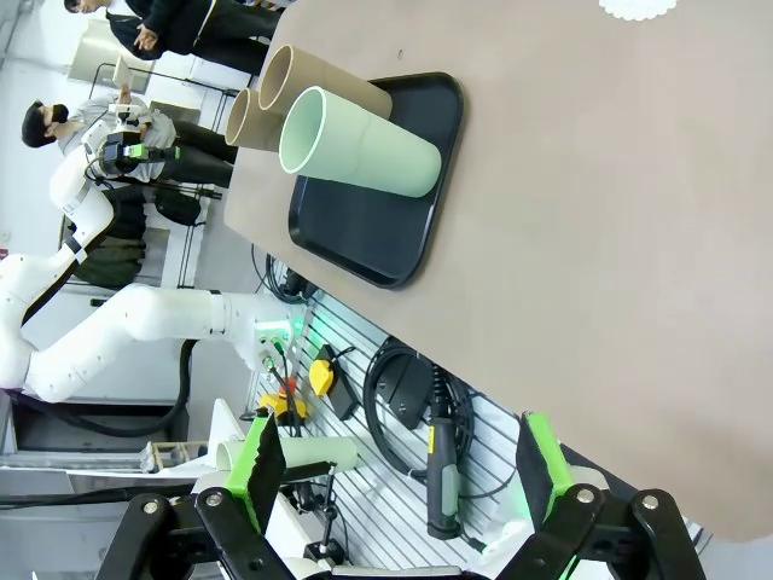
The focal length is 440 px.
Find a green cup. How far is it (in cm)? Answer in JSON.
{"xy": [362, 148], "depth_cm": 39.1}
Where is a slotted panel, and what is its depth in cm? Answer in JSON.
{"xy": [375, 514], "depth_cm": 73.4}
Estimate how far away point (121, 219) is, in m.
3.384
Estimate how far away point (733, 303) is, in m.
0.238
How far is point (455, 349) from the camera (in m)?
0.436
